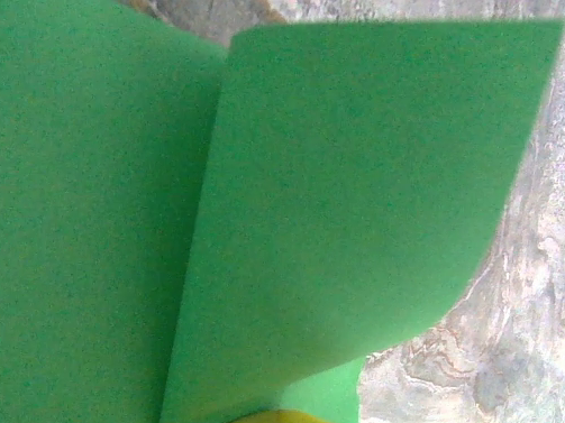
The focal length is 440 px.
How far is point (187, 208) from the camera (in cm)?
6.4
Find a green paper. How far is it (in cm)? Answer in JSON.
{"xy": [365, 152], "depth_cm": 5.5}
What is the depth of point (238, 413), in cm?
8.4
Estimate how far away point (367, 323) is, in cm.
7.0
